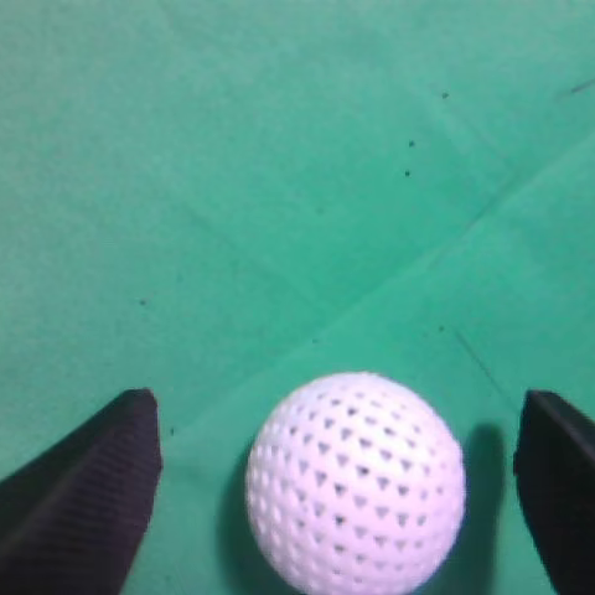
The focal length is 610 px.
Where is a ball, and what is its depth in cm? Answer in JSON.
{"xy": [355, 465], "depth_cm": 9.5}
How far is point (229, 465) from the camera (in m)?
0.14
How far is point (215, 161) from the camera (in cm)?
12.7
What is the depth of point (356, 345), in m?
0.14
